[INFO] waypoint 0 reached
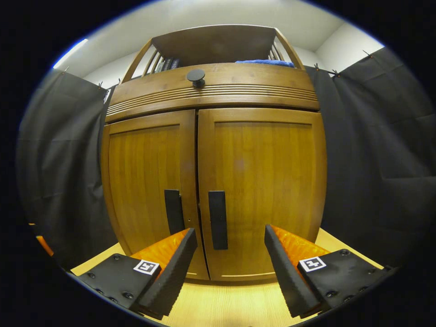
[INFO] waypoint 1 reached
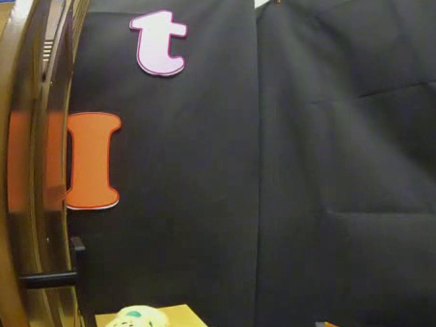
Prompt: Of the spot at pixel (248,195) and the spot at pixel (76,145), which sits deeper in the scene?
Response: The spot at pixel (248,195).

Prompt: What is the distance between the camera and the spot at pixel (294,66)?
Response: 108 centimeters.

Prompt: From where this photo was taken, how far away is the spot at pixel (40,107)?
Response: 37 centimeters.

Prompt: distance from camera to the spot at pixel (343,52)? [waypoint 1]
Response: 89 centimeters.

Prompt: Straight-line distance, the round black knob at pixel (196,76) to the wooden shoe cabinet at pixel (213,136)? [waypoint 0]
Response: 16 centimeters.

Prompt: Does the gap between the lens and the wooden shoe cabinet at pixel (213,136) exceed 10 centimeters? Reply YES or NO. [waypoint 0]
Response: YES.

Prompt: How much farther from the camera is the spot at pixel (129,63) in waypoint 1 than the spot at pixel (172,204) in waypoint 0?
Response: 75 centimeters.

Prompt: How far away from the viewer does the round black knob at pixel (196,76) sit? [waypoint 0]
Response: 25 centimeters.

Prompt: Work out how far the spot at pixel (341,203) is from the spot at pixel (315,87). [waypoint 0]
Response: 106 centimeters.

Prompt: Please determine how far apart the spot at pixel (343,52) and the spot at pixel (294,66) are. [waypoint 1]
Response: 23 centimeters.

